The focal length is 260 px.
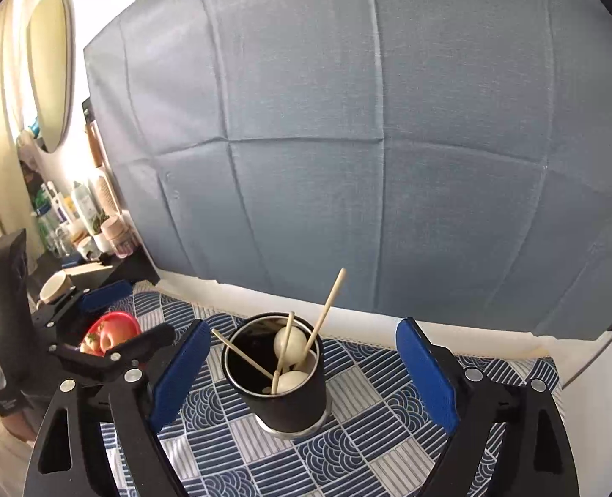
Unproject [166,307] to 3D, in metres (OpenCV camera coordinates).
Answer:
(-0.310, 0.131, 0.506)

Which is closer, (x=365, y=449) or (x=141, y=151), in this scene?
(x=365, y=449)

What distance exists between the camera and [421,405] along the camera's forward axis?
309 mm

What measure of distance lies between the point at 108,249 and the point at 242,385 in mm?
593

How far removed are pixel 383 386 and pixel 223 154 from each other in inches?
16.68

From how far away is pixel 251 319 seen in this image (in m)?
0.280

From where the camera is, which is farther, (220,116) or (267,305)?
(267,305)

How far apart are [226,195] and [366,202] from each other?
0.704ft

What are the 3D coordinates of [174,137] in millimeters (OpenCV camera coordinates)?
(-211, -180, 355)

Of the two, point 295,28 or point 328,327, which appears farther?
point 328,327

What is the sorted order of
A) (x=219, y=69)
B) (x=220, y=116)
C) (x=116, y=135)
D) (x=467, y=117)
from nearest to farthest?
(x=467, y=117)
(x=219, y=69)
(x=220, y=116)
(x=116, y=135)

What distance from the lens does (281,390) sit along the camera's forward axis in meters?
0.223

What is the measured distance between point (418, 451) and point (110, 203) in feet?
2.605

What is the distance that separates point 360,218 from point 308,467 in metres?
0.348

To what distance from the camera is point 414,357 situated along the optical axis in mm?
97

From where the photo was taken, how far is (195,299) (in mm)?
550

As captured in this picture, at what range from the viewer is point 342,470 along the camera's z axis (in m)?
0.250

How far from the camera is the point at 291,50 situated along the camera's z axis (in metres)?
0.233

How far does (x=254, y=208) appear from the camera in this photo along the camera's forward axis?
0.386 meters

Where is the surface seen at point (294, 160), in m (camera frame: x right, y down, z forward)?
(-0.015, -0.112, 0.318)

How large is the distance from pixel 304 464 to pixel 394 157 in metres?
0.408

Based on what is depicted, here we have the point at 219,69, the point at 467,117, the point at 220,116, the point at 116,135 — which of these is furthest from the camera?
the point at 116,135

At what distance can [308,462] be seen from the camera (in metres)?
0.262
